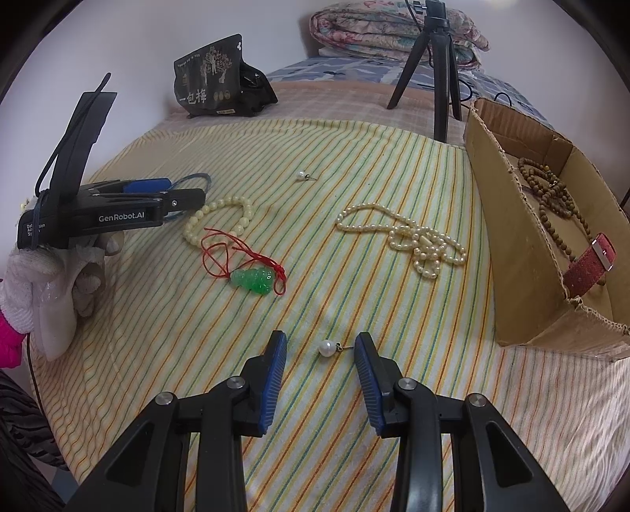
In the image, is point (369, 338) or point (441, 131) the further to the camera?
point (441, 131)

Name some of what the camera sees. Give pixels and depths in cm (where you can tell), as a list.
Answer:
- cream bead bracelet (221, 221)
- cardboard box (508, 236): 10.5 cm
- red cord (279, 269)
- red strap (587, 268)
- brown bead string (551, 193)
- pearl earring (329, 347): 12.1 cm

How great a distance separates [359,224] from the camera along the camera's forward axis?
163mm

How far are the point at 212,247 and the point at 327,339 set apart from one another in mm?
109

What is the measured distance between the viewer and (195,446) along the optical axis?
0.097 metres

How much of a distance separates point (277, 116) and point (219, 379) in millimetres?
343

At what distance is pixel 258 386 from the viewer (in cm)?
7.3

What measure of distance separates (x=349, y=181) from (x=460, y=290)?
123 millimetres

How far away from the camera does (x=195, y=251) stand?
17.0cm

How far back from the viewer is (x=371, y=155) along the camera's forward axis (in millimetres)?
210

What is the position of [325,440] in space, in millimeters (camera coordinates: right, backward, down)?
(4, -97, 81)

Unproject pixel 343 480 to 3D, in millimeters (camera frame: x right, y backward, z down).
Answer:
(13, -85, 99)

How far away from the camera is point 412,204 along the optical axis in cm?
16.9

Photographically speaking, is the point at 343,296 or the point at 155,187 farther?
the point at 155,187

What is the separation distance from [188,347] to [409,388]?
0.125 m

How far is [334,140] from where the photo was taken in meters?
0.231

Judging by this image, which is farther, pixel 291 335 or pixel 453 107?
pixel 453 107

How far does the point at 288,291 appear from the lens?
14.3 cm
